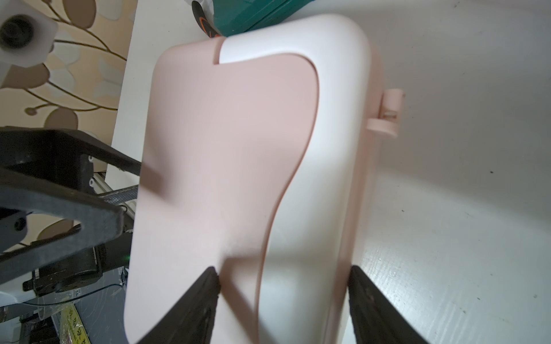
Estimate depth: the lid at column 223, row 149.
The camera is 98 mm from the lid at column 223, row 149.

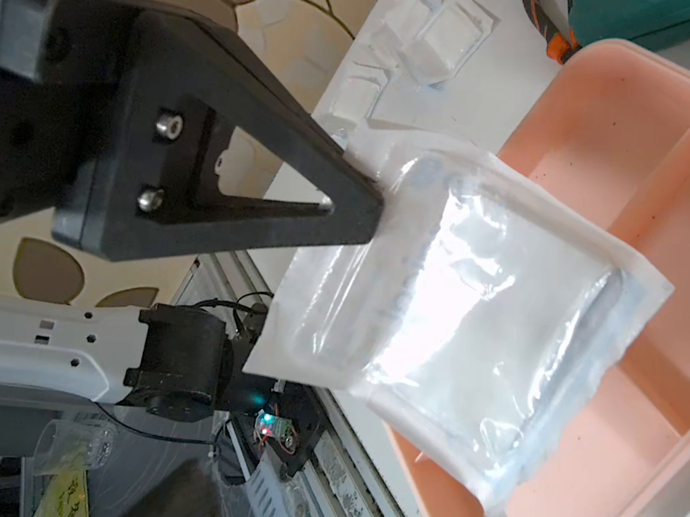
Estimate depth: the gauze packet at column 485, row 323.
The camera is 160 mm from the gauze packet at column 485, row 323.

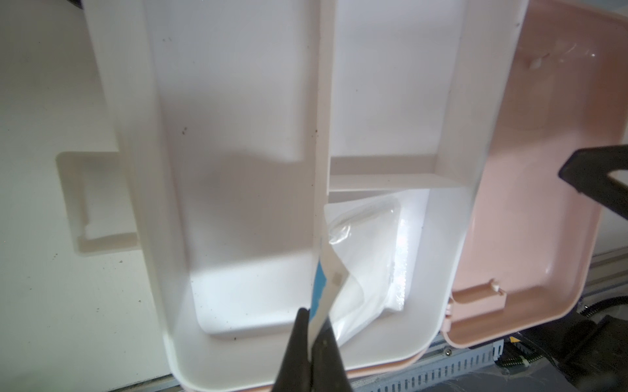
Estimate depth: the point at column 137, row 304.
The camera is 227 mm from the point at column 137, row 304.

